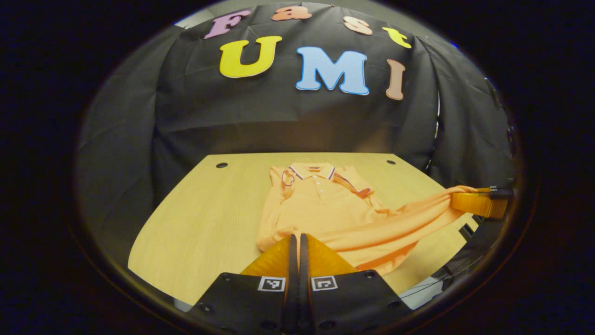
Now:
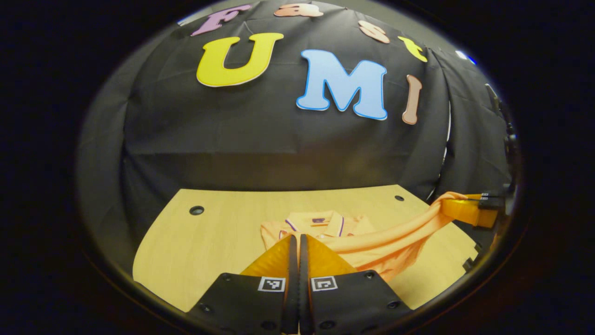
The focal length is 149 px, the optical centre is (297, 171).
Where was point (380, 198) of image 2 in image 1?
[372, 160]
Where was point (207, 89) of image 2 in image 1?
[229, 79]
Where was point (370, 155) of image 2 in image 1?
[359, 124]
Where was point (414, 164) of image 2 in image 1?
[406, 135]
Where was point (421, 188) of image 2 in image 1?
[416, 158]
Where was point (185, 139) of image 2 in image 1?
[213, 116]
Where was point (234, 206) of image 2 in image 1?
[251, 160]
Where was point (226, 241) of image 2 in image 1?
[243, 177]
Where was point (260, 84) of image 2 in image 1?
[268, 74]
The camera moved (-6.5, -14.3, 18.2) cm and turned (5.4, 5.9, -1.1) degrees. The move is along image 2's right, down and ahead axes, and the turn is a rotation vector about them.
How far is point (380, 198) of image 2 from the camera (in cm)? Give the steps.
In image 1: (372, 160)
Lens distortion: too large to triangulate
Depth ≈ 62.0 cm
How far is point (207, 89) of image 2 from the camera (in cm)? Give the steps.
In image 1: (229, 79)
Lens distortion: too large to triangulate
Depth ≈ 42.9 cm
